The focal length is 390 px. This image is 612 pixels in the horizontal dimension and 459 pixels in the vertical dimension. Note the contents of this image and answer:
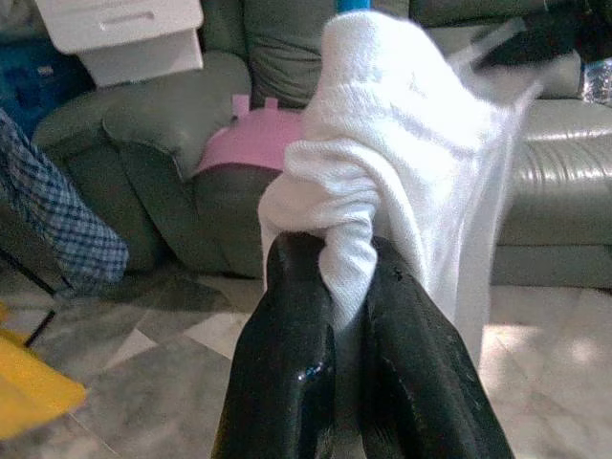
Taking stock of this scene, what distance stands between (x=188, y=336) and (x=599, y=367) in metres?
0.97

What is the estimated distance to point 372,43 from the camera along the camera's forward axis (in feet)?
0.24

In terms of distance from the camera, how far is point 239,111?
1054 mm

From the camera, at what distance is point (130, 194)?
36.97 inches

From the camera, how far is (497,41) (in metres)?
0.27

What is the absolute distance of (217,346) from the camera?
945mm

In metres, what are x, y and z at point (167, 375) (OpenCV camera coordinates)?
(-0.326, 0.343, 0.899)

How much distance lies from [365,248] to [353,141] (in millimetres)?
20

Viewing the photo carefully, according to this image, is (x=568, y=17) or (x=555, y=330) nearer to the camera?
(x=568, y=17)

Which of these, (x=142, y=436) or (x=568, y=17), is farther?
(x=142, y=436)

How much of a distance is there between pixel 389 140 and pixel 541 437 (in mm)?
945

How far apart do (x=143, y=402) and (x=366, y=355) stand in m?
0.95

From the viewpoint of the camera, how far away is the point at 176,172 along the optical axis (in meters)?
0.85

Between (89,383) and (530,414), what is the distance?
0.99 meters

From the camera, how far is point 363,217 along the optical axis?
69mm

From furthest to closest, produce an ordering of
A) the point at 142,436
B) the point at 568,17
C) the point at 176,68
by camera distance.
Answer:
the point at 176,68 → the point at 142,436 → the point at 568,17

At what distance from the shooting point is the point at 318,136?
0.07 metres

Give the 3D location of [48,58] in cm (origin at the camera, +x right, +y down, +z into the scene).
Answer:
(-62.9, -41.6, 93.1)

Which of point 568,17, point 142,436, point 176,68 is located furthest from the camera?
point 176,68

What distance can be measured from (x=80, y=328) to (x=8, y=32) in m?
0.74

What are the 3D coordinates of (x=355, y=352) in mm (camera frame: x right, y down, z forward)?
(8, 21, 66)

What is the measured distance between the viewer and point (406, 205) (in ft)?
0.25
